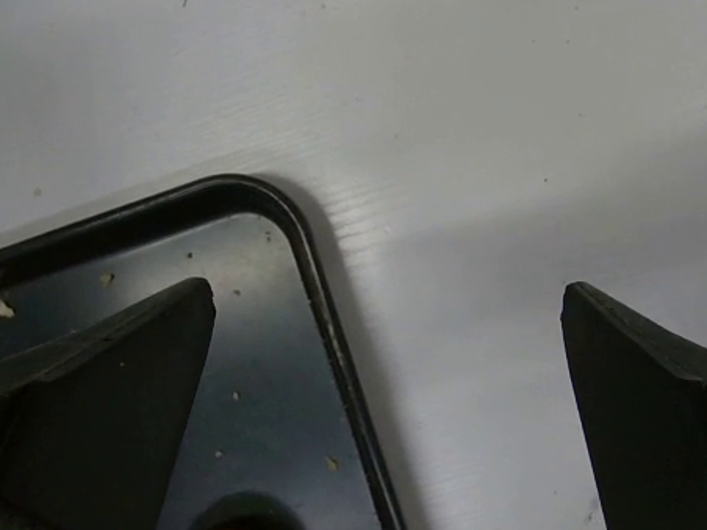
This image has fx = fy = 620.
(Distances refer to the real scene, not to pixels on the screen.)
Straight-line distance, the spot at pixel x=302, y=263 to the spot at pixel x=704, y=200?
about 180mm
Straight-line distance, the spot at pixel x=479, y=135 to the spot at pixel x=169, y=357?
about 186mm
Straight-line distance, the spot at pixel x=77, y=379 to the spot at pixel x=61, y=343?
about 14mm
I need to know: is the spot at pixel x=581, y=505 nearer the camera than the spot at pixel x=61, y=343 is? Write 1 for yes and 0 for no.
0
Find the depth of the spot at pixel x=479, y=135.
about 270mm
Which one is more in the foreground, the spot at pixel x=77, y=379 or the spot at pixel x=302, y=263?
the spot at pixel x=77, y=379
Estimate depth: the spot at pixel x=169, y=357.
about 129mm
